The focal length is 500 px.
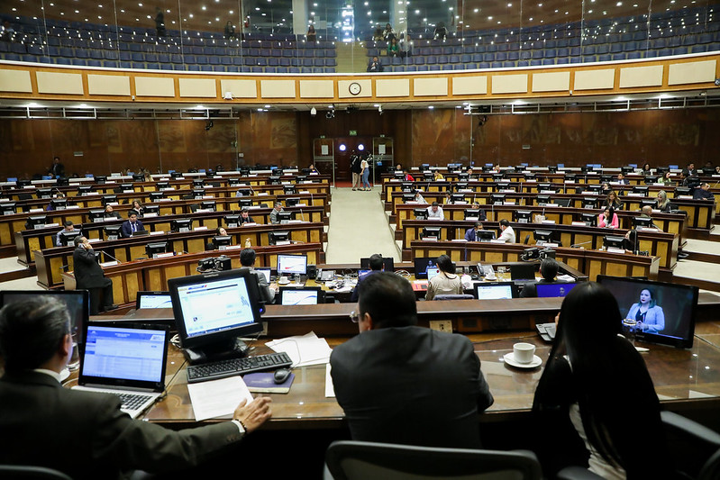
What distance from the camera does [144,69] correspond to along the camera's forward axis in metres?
14.6

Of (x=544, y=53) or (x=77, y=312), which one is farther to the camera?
(x=544, y=53)

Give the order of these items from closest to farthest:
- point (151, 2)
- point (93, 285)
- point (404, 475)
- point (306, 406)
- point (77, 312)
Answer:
point (404, 475) → point (306, 406) → point (77, 312) → point (93, 285) → point (151, 2)

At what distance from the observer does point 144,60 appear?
1479 centimetres

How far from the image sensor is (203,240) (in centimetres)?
897

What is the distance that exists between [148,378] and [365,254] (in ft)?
26.3

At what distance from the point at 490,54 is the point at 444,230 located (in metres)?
8.70

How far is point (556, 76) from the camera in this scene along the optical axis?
49.0ft

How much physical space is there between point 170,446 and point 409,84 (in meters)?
15.5

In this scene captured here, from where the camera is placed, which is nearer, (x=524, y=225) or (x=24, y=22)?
(x=524, y=225)

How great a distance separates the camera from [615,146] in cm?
1847

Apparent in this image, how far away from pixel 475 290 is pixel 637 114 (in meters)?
16.6

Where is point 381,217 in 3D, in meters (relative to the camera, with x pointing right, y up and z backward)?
(0.57, 0.59, -13.09)

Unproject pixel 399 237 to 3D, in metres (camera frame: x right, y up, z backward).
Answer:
(0.86, 0.06, -10.88)

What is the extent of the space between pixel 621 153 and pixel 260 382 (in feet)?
63.8

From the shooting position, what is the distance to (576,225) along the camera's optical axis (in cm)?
862

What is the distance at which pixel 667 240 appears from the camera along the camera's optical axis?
316 inches

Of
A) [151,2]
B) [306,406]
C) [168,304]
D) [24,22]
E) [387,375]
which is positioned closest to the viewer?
[387,375]

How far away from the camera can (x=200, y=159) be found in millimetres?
19250

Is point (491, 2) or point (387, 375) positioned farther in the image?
point (491, 2)

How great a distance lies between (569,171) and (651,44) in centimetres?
448

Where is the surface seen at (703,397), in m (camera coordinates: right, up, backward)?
(1.38, -0.63, -2.01)

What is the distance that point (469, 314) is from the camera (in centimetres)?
274
